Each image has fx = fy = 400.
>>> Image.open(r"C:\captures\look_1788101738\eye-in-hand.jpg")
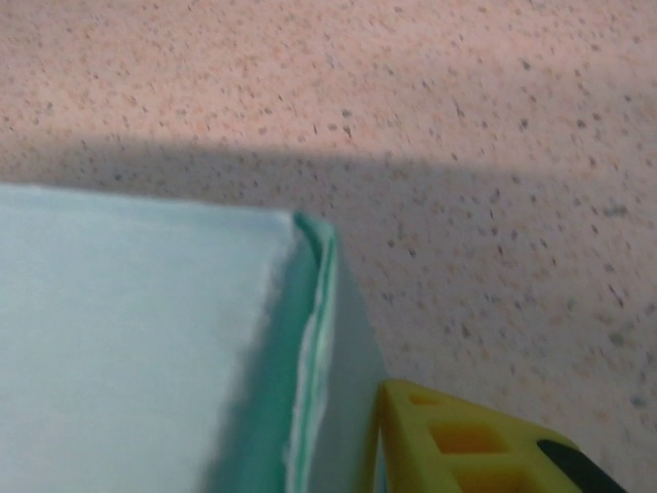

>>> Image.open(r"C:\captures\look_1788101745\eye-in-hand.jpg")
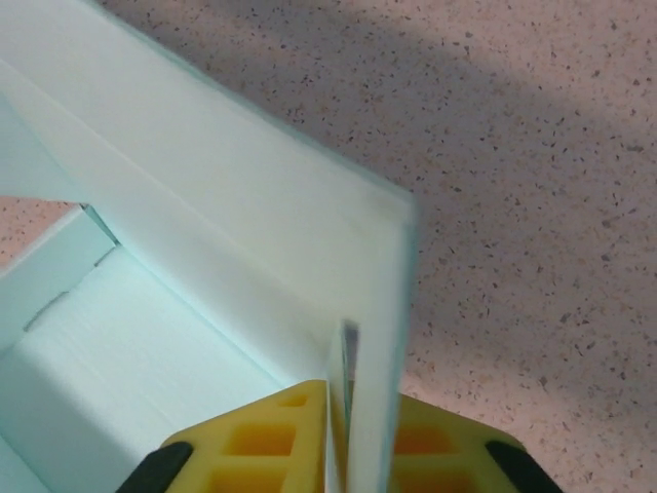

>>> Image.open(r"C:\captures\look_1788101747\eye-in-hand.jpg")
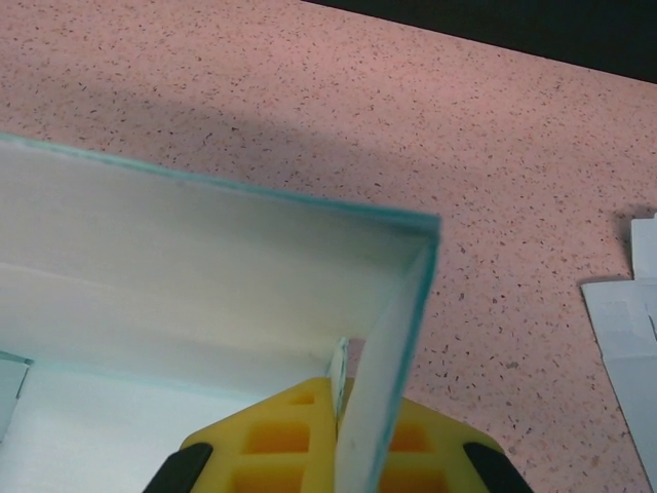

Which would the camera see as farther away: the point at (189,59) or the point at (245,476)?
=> point at (189,59)
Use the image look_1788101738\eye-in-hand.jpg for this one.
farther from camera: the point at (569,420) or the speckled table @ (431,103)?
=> speckled table @ (431,103)
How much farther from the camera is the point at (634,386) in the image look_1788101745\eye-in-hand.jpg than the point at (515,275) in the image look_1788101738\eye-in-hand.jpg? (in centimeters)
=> 4.8
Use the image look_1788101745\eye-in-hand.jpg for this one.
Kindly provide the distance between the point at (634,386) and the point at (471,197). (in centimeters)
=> 11.4
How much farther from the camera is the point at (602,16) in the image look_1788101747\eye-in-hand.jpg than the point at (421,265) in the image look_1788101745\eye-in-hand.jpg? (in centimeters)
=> 11.3
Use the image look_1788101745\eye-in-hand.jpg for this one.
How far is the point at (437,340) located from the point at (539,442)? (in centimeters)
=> 6.2
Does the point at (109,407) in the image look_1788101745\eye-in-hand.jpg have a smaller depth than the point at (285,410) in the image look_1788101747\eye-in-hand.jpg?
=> no
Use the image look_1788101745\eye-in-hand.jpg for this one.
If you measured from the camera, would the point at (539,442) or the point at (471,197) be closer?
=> point at (539,442)
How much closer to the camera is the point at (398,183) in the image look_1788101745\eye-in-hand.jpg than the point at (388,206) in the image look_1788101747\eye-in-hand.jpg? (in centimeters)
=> 5.3
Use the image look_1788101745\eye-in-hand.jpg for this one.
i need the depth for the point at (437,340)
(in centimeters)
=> 19.5
